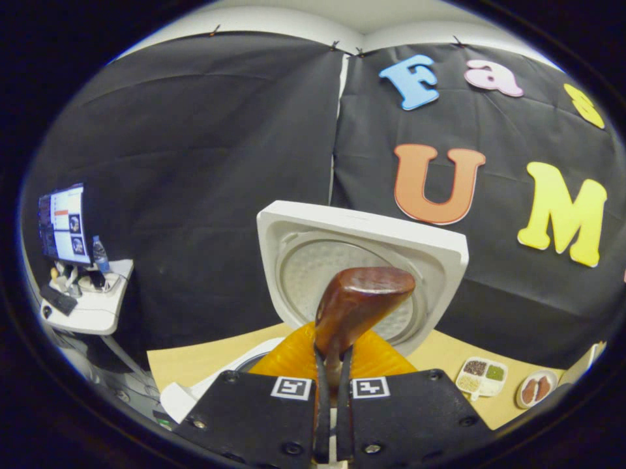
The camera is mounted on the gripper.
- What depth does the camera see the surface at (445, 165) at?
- Roughly 55.0 centimetres
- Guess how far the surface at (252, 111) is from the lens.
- Roughly 81.3 centimetres
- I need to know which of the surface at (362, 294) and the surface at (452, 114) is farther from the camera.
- The surface at (452, 114)
